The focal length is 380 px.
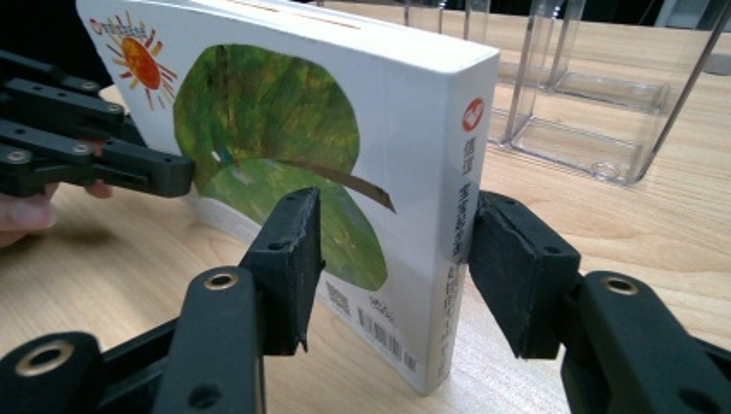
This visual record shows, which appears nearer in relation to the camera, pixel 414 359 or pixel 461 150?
pixel 461 150

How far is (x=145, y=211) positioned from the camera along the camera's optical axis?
9.89 inches

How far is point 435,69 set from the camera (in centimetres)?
6.4

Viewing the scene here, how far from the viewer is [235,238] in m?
0.221

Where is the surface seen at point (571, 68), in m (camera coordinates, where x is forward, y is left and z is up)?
(0.348, -0.193, 0.130)

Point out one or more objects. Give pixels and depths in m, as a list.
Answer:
- book [276,111]: 0.106 m

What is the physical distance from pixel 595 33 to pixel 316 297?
1.388ft

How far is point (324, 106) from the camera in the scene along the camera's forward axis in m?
0.088

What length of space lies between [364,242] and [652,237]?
171 millimetres

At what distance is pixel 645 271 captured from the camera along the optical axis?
0.585 ft

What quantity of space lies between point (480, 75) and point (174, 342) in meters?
0.067

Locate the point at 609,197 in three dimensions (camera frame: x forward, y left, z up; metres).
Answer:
(0.217, -0.143, 0.005)

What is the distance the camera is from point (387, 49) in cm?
7.3

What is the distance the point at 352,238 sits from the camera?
114 mm

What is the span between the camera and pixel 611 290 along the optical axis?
66 millimetres

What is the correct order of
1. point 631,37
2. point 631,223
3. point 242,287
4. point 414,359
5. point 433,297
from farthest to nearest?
point 631,37 → point 631,223 → point 414,359 → point 433,297 → point 242,287

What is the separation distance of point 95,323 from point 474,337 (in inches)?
7.32

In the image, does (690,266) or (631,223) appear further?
(631,223)
